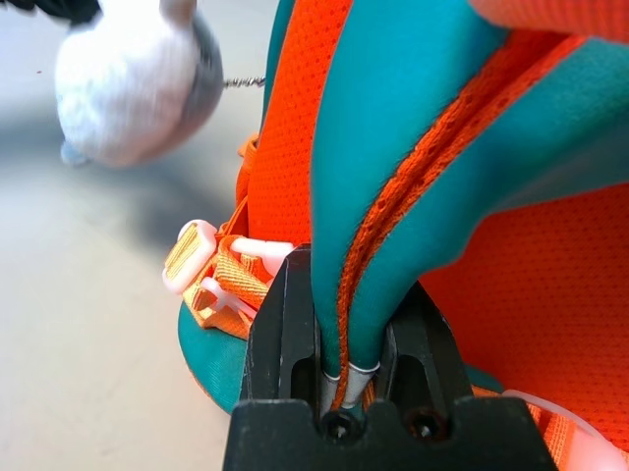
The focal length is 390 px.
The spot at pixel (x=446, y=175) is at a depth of 6 cm.
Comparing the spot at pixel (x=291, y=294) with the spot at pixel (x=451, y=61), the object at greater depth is the spot at pixel (x=291, y=294).
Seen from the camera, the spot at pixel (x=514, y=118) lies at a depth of 6 cm.
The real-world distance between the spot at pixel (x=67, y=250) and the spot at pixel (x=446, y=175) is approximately 27 cm.
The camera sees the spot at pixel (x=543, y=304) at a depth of 11 cm.
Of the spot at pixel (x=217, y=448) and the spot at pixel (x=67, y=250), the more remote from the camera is the spot at pixel (x=67, y=250).
